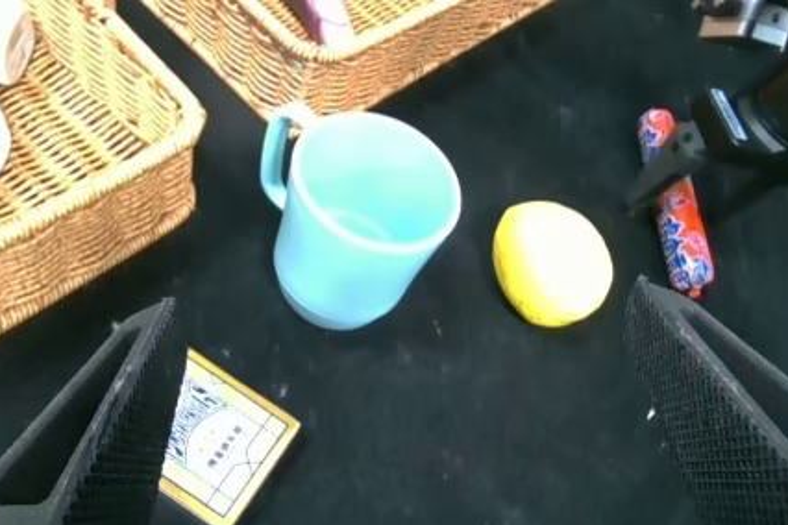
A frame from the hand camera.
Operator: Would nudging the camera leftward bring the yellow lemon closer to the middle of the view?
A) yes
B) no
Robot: B
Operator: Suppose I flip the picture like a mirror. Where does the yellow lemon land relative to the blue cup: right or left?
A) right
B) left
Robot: B
